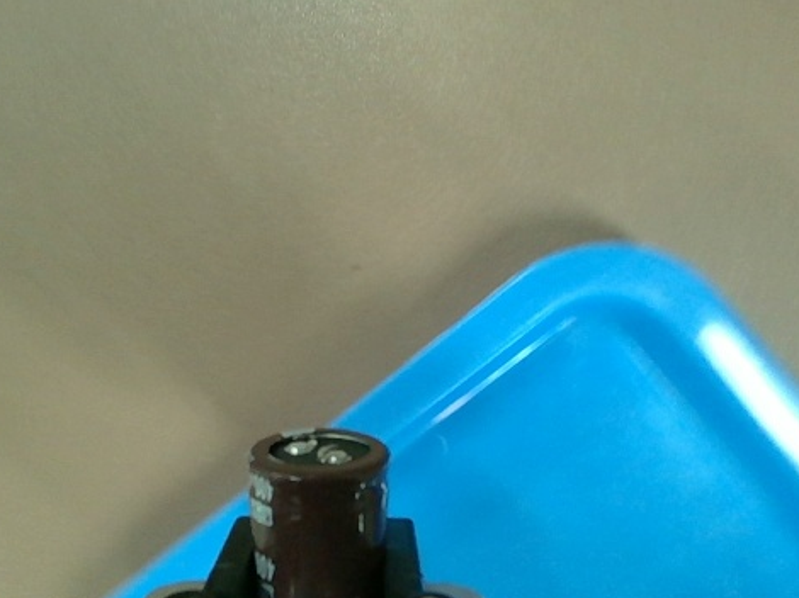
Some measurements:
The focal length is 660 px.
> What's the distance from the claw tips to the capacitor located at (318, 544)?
4.2 centimeters in a straight line.
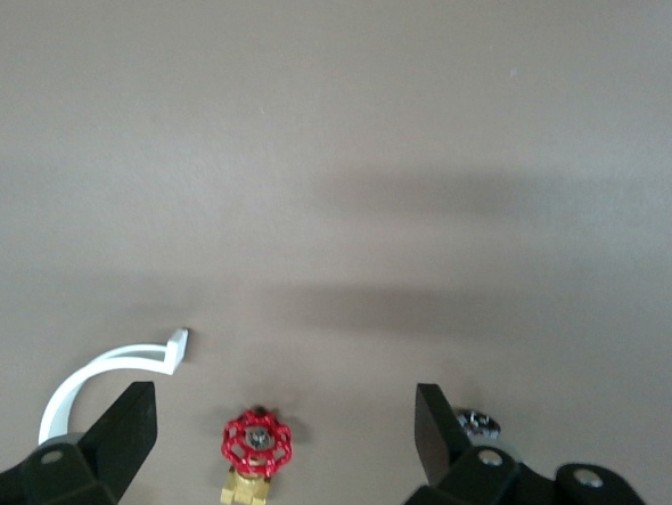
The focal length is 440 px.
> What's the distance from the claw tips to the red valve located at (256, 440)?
16.8 centimeters in a straight line.
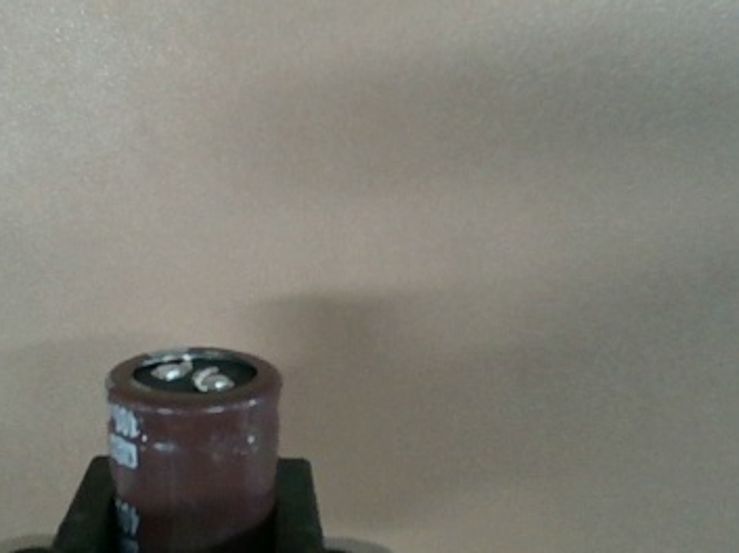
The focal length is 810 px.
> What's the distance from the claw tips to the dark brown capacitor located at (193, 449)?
4.8 centimeters in a straight line.
